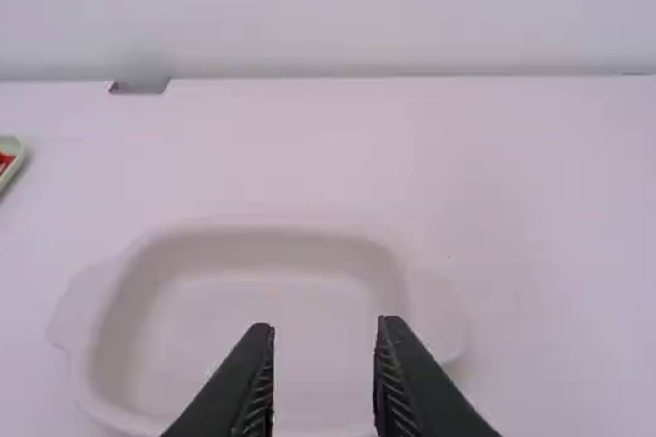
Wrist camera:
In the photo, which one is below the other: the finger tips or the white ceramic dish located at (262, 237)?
The finger tips

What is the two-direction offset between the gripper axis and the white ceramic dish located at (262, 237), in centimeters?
Left by 4.5 cm and down by 12.1 cm

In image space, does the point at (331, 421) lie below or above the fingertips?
Below

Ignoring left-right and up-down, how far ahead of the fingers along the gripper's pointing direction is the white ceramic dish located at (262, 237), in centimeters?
21.5 cm

